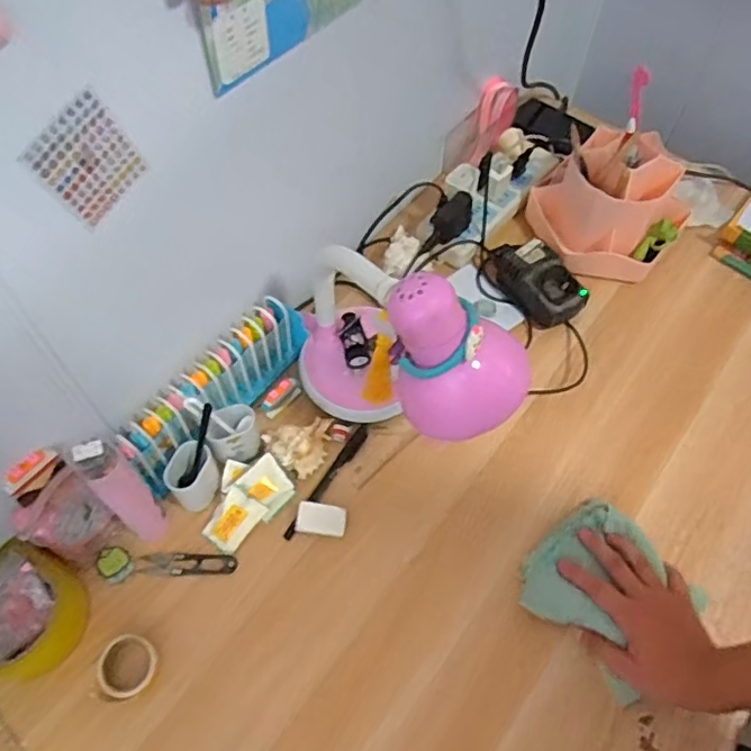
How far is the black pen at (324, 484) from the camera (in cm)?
66.2
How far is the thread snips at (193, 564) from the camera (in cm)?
62.2
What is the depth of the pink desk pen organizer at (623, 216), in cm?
78.6
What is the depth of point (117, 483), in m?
0.542
